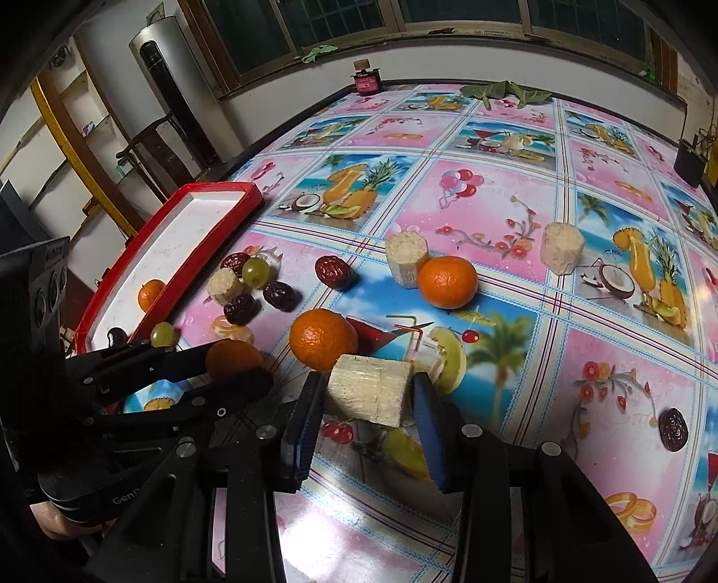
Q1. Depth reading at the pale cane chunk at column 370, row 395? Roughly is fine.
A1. About 11 centimeters.

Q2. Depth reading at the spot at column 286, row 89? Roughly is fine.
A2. About 124 centimeters.

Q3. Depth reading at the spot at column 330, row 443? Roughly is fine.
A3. About 13 centimeters.

